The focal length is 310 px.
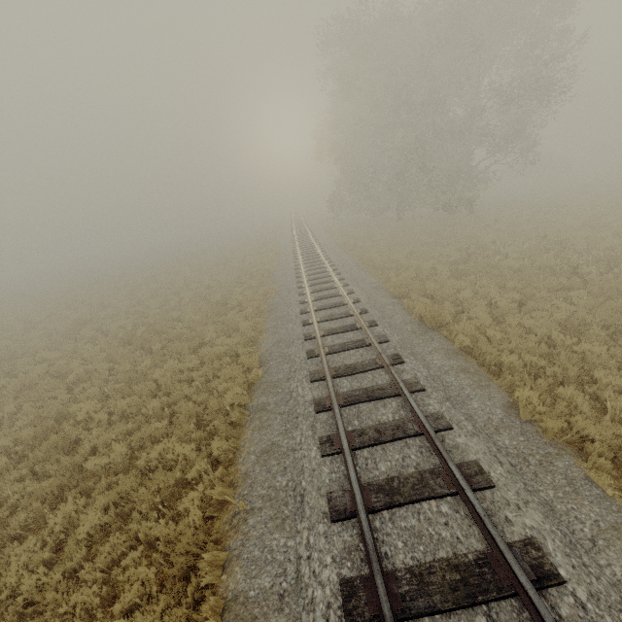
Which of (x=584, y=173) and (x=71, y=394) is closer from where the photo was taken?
(x=71, y=394)

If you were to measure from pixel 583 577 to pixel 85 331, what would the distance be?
20.4 meters

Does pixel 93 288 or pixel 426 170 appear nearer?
pixel 426 170

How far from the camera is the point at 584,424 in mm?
5602

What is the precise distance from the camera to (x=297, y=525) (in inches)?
188

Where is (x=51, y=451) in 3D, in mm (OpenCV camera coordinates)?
(-6497, 3523, 7801)

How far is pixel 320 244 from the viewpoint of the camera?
88.8 feet

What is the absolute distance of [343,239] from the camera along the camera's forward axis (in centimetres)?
2605

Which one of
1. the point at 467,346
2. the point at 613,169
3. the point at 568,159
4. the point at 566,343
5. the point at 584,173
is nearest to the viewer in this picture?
the point at 566,343

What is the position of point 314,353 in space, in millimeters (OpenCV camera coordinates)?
(102, 1265, 9305)

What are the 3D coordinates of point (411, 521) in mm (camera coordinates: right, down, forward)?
(1423, 2976, 4398)

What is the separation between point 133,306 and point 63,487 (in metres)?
15.1

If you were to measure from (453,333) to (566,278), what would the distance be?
5913mm

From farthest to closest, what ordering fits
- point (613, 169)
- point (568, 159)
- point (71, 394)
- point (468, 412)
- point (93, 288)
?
point (568, 159) → point (613, 169) → point (93, 288) → point (71, 394) → point (468, 412)

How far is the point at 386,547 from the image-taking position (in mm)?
4148

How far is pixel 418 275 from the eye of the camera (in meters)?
15.6

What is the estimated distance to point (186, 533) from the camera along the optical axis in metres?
5.03

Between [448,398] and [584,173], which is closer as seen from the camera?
[448,398]

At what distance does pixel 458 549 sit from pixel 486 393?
3.59 metres

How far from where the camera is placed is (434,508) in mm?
4496

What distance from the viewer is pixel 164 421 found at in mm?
8016
